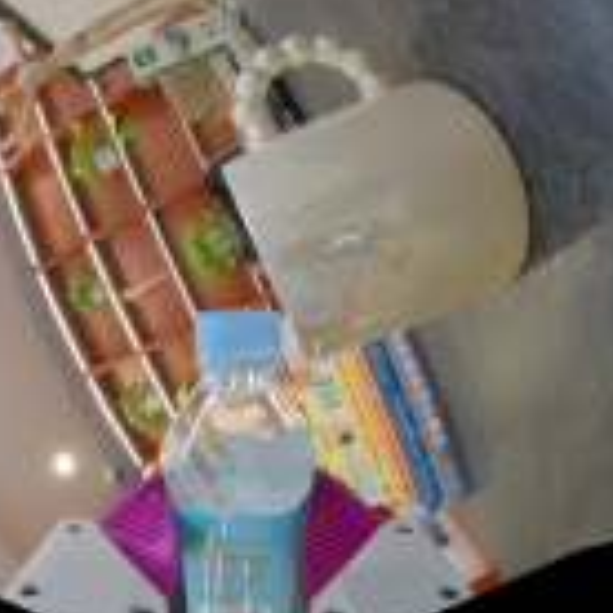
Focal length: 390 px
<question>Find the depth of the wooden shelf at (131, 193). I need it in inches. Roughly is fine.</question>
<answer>88 in.</answer>
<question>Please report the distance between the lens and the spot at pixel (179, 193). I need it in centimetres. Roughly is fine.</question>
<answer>217 cm.</answer>
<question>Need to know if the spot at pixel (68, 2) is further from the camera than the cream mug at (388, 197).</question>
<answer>Yes.</answer>
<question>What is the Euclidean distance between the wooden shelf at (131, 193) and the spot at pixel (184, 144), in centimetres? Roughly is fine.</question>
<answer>47 cm.</answer>
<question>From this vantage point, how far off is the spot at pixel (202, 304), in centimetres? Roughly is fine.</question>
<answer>246 cm.</answer>
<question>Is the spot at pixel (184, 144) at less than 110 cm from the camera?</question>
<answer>No.</answer>
